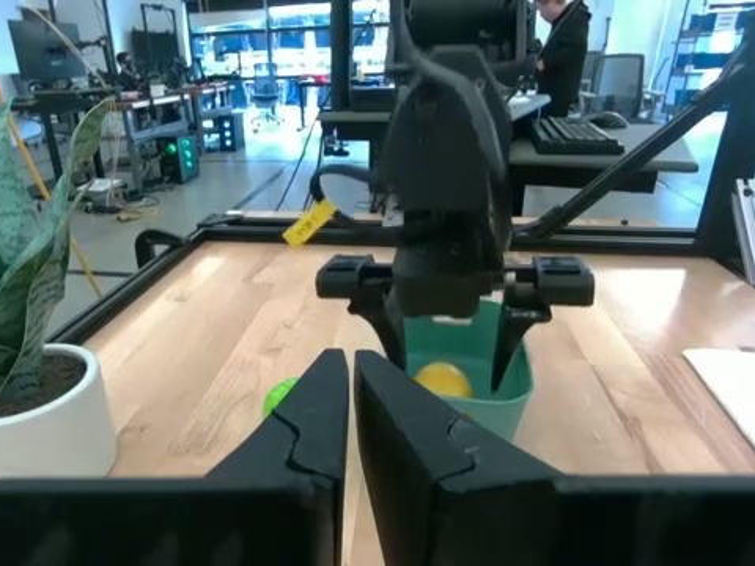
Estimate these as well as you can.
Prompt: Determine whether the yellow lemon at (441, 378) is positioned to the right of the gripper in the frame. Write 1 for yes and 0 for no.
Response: 1

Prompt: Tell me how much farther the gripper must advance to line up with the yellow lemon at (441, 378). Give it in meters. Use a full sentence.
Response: Measured along the approach axis, the fingertips are short of the yellow lemon at (441, 378) by 0.232 m.

